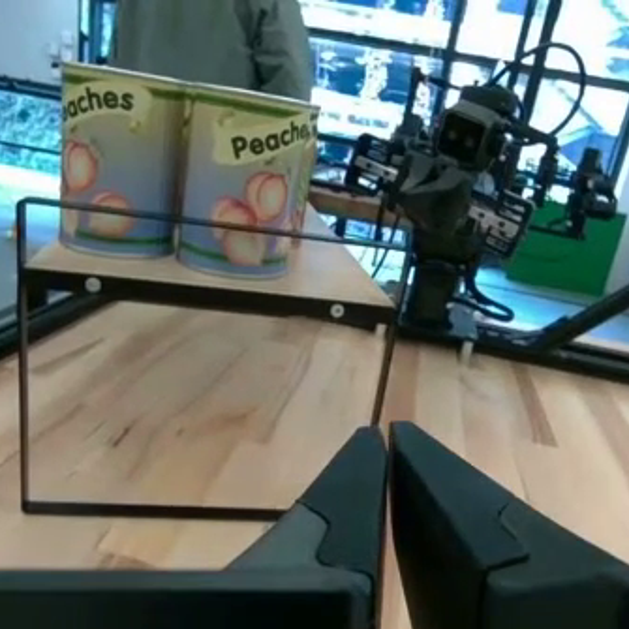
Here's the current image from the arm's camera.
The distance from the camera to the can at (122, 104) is 31 centimetres.
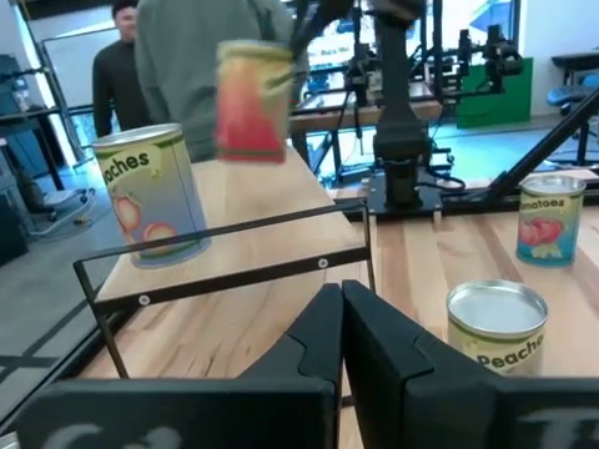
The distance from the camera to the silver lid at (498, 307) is 30 centimetres.
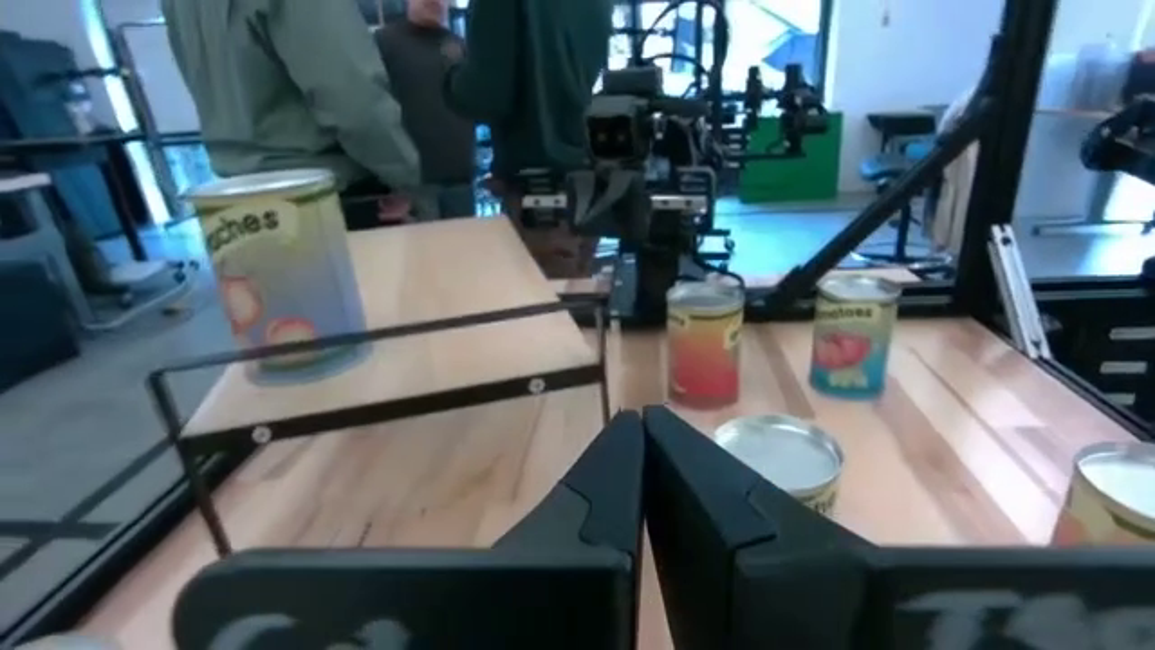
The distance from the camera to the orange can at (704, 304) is 49 centimetres.
